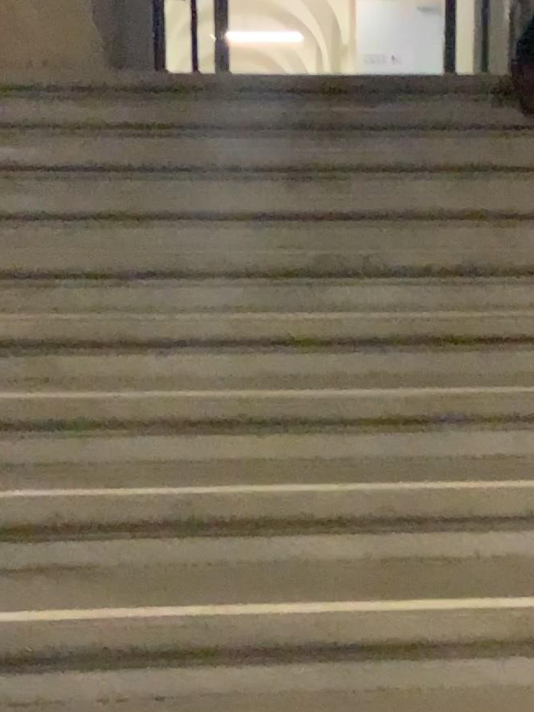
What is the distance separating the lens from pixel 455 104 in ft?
15.1

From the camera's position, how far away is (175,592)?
2444mm

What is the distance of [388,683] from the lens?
2.25 m

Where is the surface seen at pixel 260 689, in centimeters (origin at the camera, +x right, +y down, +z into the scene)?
(-1, 58, 223)

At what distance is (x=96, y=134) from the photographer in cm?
429

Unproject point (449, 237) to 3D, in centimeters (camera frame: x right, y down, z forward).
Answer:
(51, -33, 361)

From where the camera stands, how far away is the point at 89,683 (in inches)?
88.3

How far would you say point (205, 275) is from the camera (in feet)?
11.4

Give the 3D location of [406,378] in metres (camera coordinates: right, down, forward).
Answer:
(0.33, 0.05, 3.04)

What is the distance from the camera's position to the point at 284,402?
9.74 ft

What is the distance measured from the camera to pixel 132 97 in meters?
4.68

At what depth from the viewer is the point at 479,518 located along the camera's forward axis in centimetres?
262
